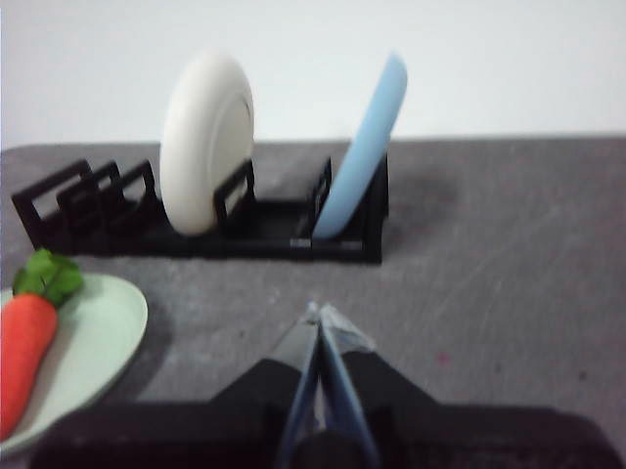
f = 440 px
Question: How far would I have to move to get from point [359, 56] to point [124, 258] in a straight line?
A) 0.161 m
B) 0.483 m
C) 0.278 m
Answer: B)

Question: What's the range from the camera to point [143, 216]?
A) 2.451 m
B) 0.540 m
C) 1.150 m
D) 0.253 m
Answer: B)

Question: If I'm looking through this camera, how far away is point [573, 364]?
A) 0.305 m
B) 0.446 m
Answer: A)

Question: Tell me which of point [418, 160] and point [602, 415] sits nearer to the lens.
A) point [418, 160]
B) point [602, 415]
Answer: B)

